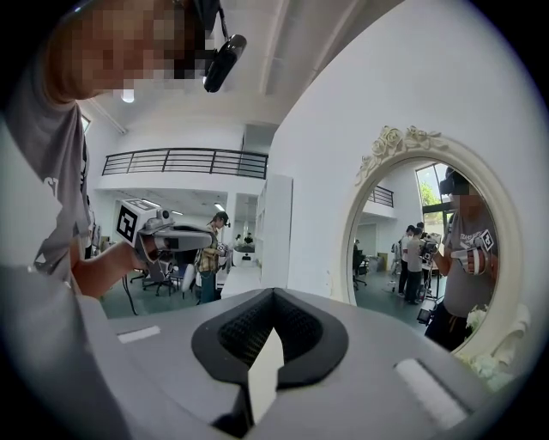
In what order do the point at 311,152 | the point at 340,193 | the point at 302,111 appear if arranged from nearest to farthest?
the point at 340,193, the point at 311,152, the point at 302,111

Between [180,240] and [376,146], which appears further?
[376,146]

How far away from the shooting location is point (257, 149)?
3904 millimetres

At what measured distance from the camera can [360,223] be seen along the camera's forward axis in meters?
0.427

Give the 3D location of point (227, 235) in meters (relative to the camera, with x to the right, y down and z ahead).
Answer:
(-1.115, 0.279, 2.971)

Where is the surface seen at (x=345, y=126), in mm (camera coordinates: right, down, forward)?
(325, -450, 478)

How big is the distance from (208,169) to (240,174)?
0.878 m

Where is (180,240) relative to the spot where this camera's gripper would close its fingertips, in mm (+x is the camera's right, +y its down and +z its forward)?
(-166, -24, 102)

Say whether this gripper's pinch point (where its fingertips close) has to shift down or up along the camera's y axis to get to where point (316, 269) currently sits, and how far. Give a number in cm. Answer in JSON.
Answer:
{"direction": "down", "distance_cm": 19.7}

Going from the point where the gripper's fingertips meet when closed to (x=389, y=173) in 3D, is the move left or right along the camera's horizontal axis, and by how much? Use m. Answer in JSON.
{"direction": "right", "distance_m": 0.341}

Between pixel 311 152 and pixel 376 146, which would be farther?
pixel 311 152

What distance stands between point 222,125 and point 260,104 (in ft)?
4.592

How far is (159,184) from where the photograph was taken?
275.9 cm

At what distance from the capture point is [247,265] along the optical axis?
226.1 cm

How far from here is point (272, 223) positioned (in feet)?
3.878

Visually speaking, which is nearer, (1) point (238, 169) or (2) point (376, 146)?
(2) point (376, 146)

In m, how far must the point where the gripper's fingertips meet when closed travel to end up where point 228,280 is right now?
1.574

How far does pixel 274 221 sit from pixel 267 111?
4248 mm

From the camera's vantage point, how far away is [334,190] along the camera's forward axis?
580 mm

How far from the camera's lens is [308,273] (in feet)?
2.551

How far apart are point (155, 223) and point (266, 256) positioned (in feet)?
3.303

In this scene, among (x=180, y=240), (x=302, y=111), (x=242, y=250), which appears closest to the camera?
(x=180, y=240)

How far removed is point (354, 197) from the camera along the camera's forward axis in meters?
0.429

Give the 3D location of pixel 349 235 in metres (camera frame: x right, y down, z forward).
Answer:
(0.283, 0.045, 0.455)

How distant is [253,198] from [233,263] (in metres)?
1.757

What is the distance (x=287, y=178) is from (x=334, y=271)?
38.94 inches

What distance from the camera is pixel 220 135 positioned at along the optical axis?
3.284 metres
